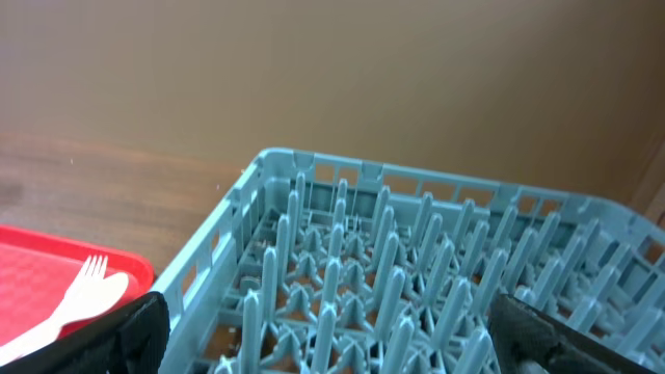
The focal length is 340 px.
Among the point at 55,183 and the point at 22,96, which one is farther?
the point at 22,96

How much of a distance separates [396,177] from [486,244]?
0.518 ft

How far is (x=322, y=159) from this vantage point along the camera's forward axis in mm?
459

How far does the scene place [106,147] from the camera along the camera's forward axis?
25.15 inches

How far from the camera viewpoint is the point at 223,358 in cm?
26.2

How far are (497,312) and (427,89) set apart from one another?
506mm

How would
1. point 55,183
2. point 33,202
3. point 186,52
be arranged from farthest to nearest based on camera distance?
point 186,52, point 55,183, point 33,202

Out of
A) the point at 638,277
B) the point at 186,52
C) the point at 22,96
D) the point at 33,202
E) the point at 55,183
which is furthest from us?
the point at 22,96

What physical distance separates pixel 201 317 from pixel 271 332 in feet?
0.205

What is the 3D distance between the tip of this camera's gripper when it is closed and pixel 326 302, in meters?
0.258

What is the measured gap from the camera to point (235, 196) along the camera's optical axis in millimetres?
341

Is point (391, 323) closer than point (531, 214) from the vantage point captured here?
Yes

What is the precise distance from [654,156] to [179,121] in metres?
0.816

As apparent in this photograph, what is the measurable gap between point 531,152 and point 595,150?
10.2 cm

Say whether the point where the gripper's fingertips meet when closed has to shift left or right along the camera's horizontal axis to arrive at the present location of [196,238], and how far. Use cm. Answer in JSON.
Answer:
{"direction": "left", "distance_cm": 10.2}

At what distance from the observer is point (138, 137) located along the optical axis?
2.075 feet

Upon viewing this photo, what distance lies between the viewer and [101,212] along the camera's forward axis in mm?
447

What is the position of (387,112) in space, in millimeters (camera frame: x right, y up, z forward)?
(97, 124, 569)

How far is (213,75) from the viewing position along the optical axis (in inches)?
22.47

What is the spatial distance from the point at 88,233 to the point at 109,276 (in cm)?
10.6

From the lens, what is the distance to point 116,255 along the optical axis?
35.0cm

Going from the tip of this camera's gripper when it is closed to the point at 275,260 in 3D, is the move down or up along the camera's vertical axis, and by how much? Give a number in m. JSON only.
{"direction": "down", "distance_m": 0.026}

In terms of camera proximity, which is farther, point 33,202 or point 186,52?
point 186,52

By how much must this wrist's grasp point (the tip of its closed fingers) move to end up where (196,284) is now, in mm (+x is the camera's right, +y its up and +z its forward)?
(-102, -41, 165)

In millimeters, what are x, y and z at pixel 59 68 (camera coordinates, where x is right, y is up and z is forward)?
(-477, 209, 590)

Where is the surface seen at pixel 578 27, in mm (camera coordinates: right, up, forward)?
(364, 232, 488)

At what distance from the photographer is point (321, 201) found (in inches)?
19.05
